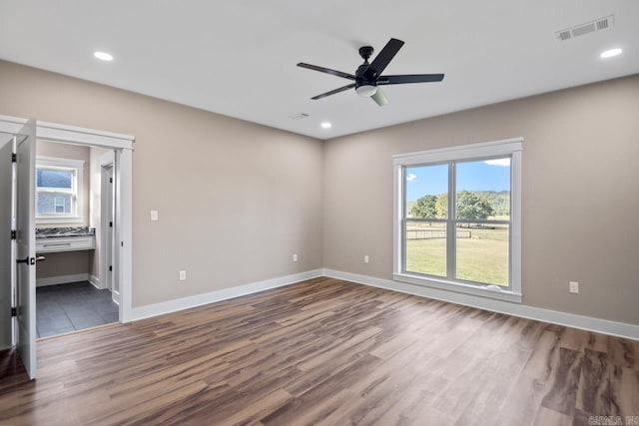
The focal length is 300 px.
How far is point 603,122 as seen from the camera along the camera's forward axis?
11.2 feet

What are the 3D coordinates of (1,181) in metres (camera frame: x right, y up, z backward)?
(-3.04, 0.31, -2.90)

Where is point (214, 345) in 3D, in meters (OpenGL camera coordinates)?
(-1.07, -1.35, -3.09)

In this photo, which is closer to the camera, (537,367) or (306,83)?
(537,367)

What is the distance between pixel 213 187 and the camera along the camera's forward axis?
4543 millimetres

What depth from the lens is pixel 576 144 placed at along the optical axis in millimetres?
3586

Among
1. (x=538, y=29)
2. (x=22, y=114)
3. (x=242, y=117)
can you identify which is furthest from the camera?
(x=242, y=117)

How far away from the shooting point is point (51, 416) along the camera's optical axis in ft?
6.65

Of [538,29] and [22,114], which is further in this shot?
[22,114]

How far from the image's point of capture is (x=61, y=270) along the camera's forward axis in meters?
5.53

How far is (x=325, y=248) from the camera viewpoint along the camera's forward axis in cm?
630

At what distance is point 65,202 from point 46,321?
310 cm

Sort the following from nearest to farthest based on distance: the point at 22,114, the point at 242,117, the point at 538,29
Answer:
the point at 538,29 < the point at 22,114 < the point at 242,117

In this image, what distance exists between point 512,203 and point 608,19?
2230mm

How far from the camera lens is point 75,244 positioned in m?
5.31

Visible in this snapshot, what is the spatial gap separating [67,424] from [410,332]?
9.98 ft

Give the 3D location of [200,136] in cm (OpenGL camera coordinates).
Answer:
(-172, 111, -438)

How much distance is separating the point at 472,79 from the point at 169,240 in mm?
4232

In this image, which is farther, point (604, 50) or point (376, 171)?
point (376, 171)

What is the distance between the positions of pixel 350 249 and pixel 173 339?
347 centimetres

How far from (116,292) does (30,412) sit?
106 inches

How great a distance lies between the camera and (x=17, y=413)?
2.05m

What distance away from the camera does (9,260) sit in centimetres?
295
